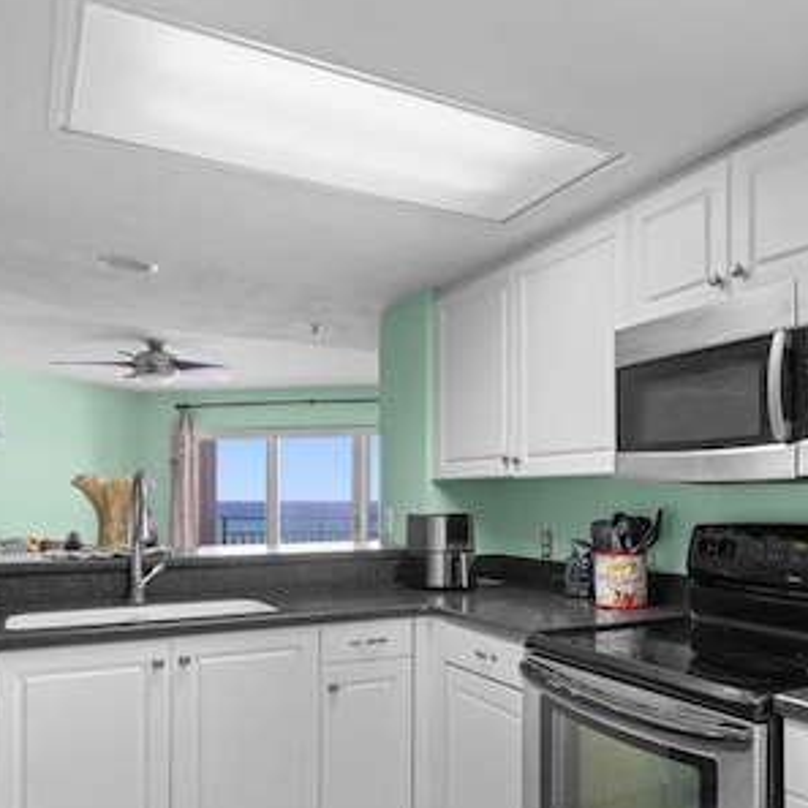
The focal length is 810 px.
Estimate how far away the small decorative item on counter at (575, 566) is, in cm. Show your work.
Edges: (577, 539), (577, 599)
Actual size ≈ 21.0 cm
Size in pixels = 599 − 539 = 60 px
Depth = focal length × actual size ÷ size in pixels = 810 × 21.0 ÷ 60 = 283.5 cm
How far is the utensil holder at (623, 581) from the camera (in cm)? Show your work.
Edges: (620, 552), (620, 611)
Actual size ≈ 18.4 cm
Size in pixels = 611 − 552 = 59 px
Depth = focal length × actual size ÷ size in pixels = 810 × 18.4 ÷ 59 = 252.6 cm
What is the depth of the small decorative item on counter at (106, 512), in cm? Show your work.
Edges: (101, 476), (101, 551)
Actual size ≈ 29.5 cm
Size in pixels = 551 − 476 = 75 px
Depth = focal length × actual size ÷ size in pixels = 810 × 29.5 ÷ 75 = 318.6 cm
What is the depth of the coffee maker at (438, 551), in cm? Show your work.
Edges: (438, 512), (438, 591)
Actual size ≈ 29.8 cm
Size in pixels = 591 − 512 = 79 px
Depth = focal length × actual size ÷ size in pixels = 810 × 29.8 ÷ 79 = 305.5 cm
